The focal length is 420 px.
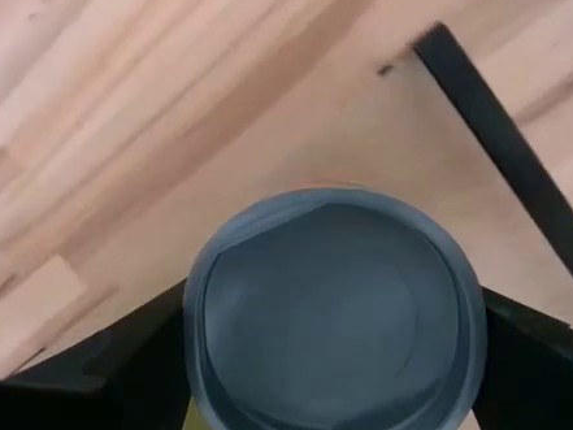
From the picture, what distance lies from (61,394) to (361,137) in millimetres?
283

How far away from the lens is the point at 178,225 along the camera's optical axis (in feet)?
1.143

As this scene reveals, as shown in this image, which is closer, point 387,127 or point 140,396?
point 140,396

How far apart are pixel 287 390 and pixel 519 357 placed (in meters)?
0.051

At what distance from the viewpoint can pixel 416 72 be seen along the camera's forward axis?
0.953ft

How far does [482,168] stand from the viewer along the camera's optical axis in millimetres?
301

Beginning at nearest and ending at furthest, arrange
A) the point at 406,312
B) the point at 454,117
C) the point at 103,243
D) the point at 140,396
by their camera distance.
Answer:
the point at 140,396 → the point at 406,312 → the point at 454,117 → the point at 103,243

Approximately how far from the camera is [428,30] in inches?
11.12

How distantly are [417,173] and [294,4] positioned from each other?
147 mm

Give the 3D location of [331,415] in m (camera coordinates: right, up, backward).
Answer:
(0.011, -0.048, -0.100)

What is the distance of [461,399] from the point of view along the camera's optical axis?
89 mm

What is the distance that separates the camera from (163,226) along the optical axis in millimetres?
351

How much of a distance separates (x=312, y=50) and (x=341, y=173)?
9.0cm

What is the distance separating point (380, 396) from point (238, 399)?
1.31 inches

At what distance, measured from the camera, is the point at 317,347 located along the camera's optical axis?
0.326ft

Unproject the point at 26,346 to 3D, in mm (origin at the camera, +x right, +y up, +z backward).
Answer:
(-254, -128, -407)

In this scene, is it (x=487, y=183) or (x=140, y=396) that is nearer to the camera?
(x=140, y=396)

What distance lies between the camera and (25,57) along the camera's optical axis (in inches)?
12.95

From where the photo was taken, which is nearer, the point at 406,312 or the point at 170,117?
the point at 406,312

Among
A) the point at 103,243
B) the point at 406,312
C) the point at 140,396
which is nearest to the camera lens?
the point at 140,396

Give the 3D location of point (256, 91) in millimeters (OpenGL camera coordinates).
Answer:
(-22, 90, -310)

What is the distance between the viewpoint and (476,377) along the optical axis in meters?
0.090

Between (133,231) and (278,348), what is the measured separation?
0.942 ft
